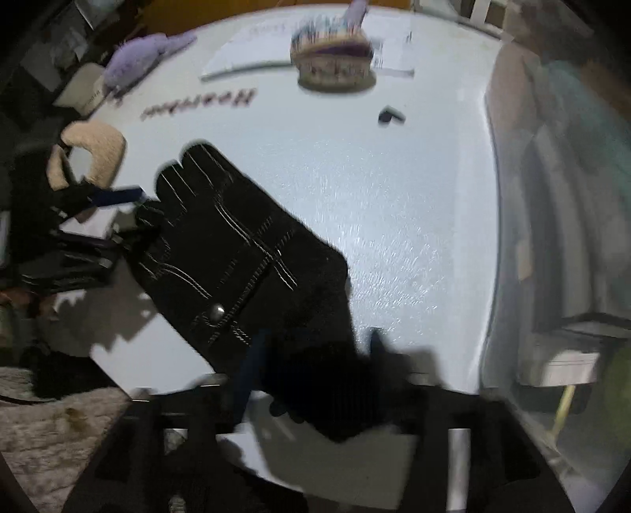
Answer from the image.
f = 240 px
Need depth of the surface at (397, 345) from the camera.
The surface at (397, 345) sits about 15.7 cm away.
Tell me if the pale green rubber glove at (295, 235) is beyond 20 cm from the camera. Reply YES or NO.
I can't spot any pale green rubber glove.
Quick one: depth of the glove at (236, 244)?
I'd estimate 16.8 cm.
The surface at (410, 254) — depth?
Roughly 16.7 cm from the viewpoint.
